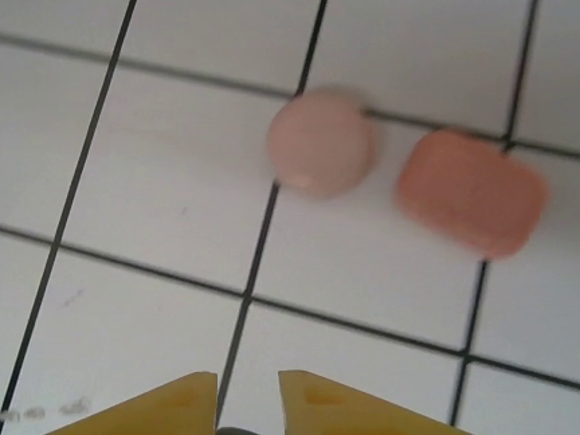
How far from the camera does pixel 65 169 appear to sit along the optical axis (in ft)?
0.857

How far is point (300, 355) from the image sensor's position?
9.58 inches

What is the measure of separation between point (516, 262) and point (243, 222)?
0.408 feet

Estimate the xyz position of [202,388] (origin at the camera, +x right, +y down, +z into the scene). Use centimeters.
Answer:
(-1.4, 2.6, 8.1)

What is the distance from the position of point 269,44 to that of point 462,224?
128 millimetres

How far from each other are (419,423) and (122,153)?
0.223 metres

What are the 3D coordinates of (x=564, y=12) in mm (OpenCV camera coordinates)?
(132, -99, 265)

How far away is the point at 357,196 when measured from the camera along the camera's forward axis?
0.254 meters

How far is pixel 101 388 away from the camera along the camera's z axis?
0.243 meters

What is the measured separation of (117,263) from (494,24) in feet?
0.714

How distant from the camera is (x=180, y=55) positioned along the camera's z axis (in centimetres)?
26.9

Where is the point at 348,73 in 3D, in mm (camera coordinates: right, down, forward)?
(28, -71, 264)

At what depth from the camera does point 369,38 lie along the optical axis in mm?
266

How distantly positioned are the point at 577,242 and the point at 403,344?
90 mm

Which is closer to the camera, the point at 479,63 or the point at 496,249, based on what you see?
the point at 496,249

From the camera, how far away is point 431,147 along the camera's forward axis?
0.238m

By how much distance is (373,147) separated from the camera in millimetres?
255

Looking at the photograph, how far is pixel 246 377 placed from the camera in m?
0.242

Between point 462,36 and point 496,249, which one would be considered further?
point 462,36

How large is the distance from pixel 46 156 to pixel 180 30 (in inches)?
3.78
